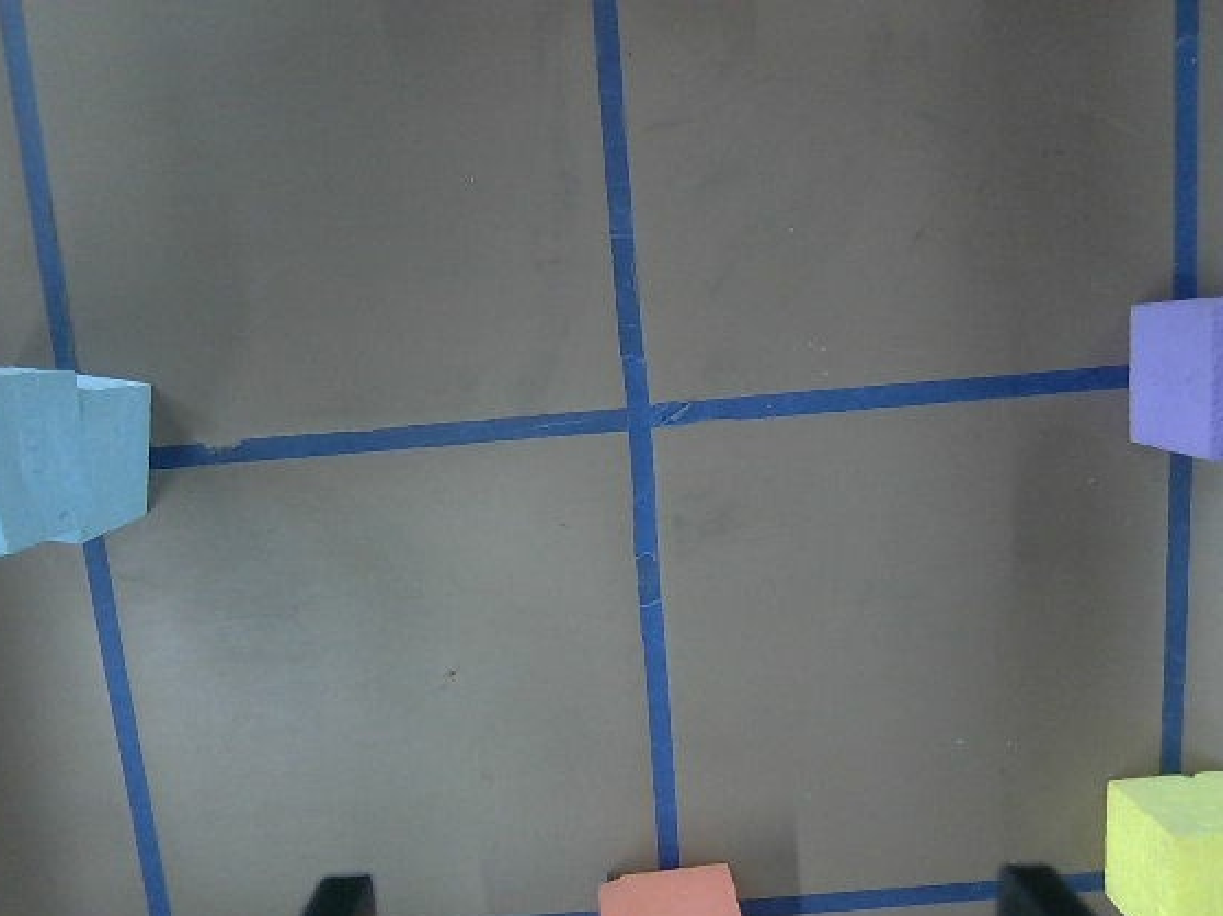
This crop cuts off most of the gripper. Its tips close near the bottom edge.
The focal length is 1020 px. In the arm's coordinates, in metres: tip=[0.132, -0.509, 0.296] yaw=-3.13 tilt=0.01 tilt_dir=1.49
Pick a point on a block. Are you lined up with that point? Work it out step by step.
Block: pixel (1206, 844)
Where the gripper would land: (634, 574)
Error right in the image: about 0.232 m
Error up in the image: about -0.111 m
Image right, in the arm's axes = (cos(yaw), sin(yaw)) = (cos(-3.13), sin(-3.13)) = (-1.000, -0.012)
Image up, in the arm's axes = (-sin(yaw), cos(yaw)) = (0.012, -1.000)
Move = error right * image right + error up * image up = 0.232 * (-1.000, -0.012) + (-0.111) * (0.012, -1.000) = (-0.233, 0.108) m
Target = tip + move = (0.132, -0.509) + (-0.233, 0.108) = (-0.101, -0.401) m
Distance to move = sqrt((-0.233)^2 + 0.108^2) = 0.257 m
Lined up (within 0.02 m)? 0.257 >= 0.02, so no
